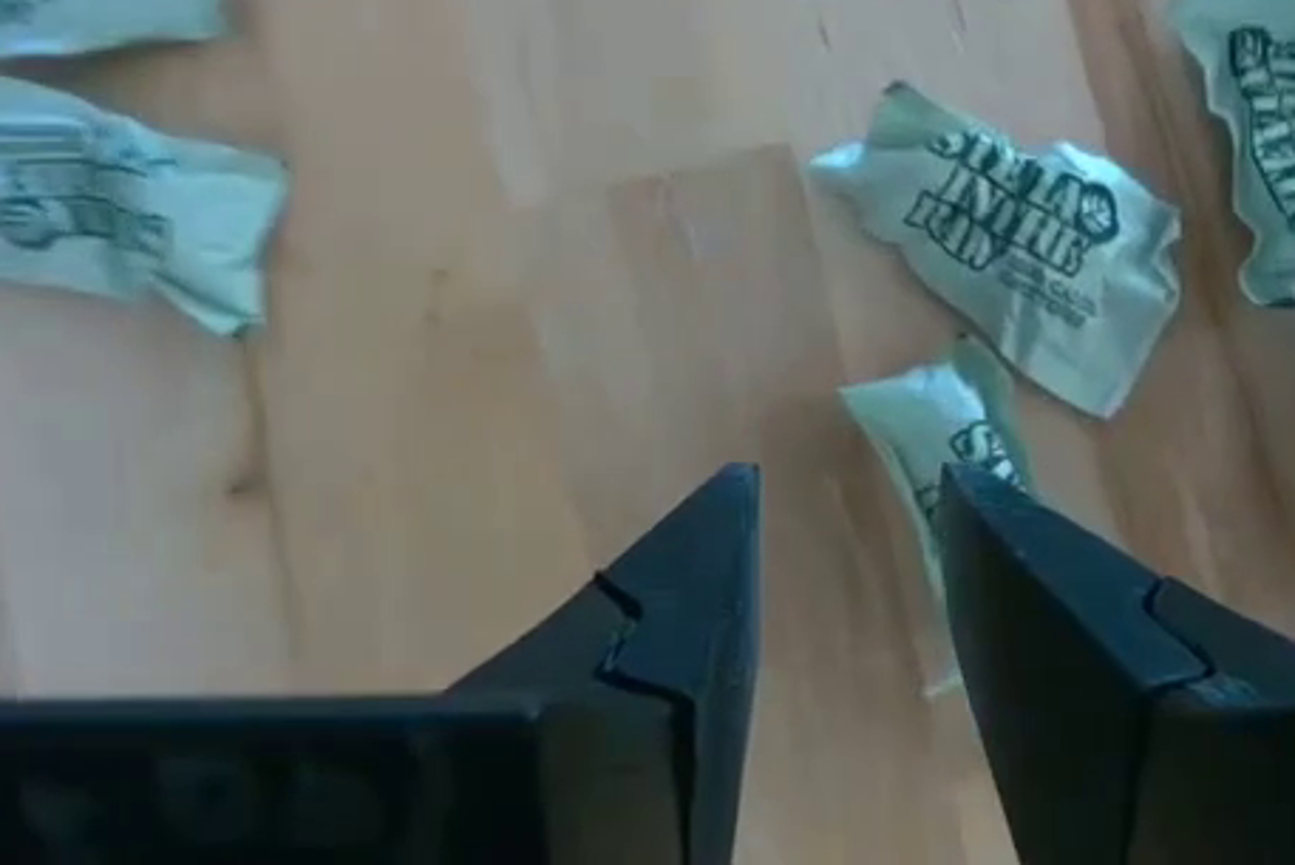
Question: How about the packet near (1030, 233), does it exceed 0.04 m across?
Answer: No.

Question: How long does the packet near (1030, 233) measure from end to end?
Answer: The span of the packet near (1030, 233) along its longest direction is 0.050 m.

